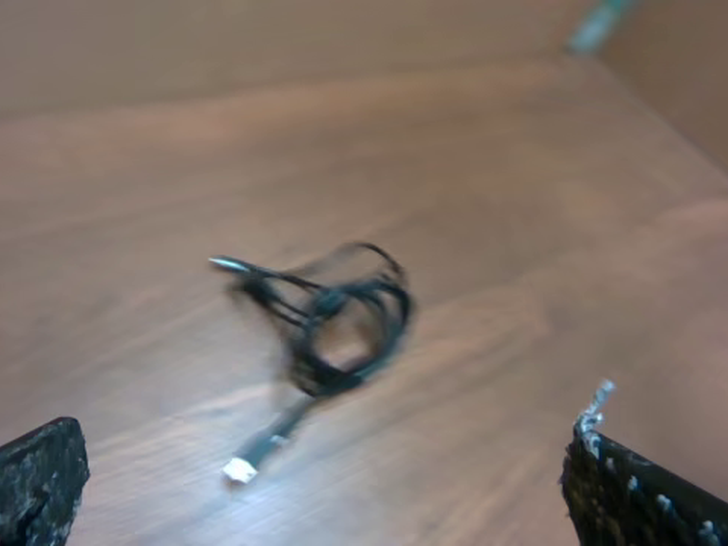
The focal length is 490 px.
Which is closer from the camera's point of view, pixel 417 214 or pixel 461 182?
pixel 417 214

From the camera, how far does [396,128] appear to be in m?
0.676

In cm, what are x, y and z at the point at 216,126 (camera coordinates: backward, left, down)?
(-57.5, 17.6, -17.4)

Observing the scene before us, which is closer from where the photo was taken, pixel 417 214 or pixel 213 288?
pixel 213 288

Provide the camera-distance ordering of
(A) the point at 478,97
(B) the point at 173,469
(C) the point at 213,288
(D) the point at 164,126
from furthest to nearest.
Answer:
1. (A) the point at 478,97
2. (D) the point at 164,126
3. (C) the point at 213,288
4. (B) the point at 173,469

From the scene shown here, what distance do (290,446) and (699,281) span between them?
0.593m

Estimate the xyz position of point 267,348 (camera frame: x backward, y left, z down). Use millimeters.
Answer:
(-437, 86, 67)

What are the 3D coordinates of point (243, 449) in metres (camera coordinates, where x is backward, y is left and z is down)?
(-0.382, 0.095, 0.139)

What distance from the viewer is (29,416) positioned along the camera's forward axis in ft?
1.136

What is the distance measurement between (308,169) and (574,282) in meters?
0.343

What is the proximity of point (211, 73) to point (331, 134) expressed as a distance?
16.3cm

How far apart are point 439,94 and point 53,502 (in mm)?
758

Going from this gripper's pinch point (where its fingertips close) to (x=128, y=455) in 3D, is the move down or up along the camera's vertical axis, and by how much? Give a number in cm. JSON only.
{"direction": "down", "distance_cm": 10.2}

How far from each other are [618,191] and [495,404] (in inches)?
17.17

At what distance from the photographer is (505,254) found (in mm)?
596

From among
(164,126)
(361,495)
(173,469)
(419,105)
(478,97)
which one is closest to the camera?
(173,469)

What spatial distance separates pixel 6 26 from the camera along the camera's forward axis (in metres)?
0.433

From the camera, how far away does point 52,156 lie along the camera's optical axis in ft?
1.576

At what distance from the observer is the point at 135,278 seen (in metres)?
0.434

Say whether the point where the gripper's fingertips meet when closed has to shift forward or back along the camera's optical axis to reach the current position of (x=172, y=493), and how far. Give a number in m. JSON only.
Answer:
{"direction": "forward", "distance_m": 0.254}

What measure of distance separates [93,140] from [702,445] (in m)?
0.712

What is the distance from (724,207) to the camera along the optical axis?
80.5 cm

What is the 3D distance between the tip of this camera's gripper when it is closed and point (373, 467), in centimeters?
33.6

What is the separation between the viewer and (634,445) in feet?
1.639

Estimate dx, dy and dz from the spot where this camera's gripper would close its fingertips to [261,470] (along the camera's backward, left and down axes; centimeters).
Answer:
(-28.3, 7.2, 12.0)

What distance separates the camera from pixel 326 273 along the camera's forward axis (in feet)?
1.647

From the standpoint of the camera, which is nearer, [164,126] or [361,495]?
[361,495]
